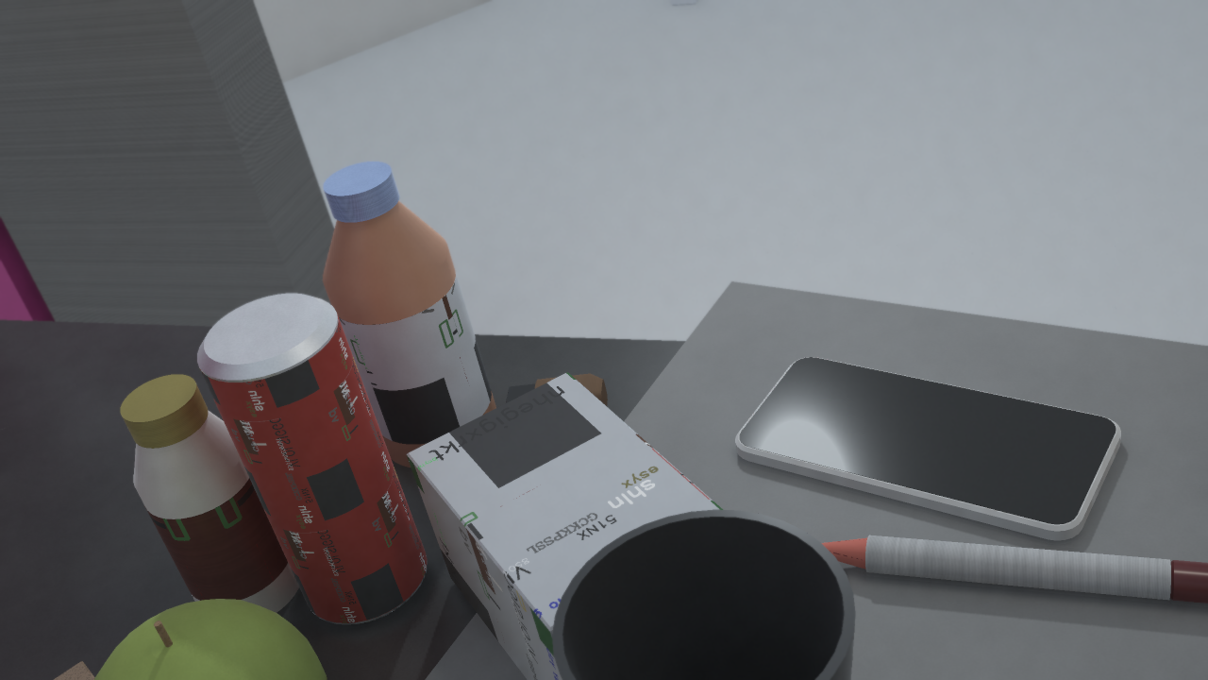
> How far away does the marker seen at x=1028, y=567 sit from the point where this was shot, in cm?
Roughly 46.4 centimeters from the viewpoint.
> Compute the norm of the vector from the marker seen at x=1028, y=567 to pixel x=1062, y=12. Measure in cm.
Close to 276.9 centimeters.
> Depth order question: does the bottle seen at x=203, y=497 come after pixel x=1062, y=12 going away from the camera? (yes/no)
no
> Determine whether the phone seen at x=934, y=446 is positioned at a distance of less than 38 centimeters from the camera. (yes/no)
no
